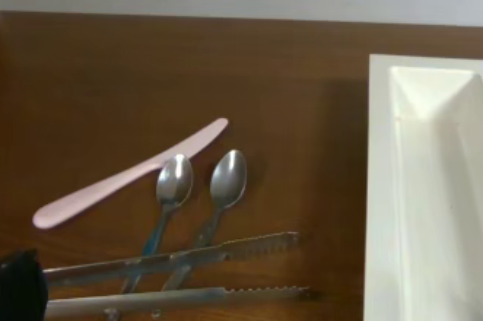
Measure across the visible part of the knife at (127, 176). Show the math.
True span ≈ 16.6 cm
Edges: (34, 223), (223, 129)
Span in the image = √((223 - 34)² + (223 - 129)²) = 211 px
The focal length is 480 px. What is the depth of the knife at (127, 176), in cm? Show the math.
Distance = focal length × true span / span in the image = 480 × 16.6 / 211 = 37.8 cm
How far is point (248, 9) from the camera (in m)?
0.624
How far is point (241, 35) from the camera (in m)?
0.589
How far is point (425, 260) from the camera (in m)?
0.305
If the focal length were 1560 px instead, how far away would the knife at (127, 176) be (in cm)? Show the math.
Distance = focal length × true span / span in the image = 1560 × 16.6 / 211 = 122.7 cm
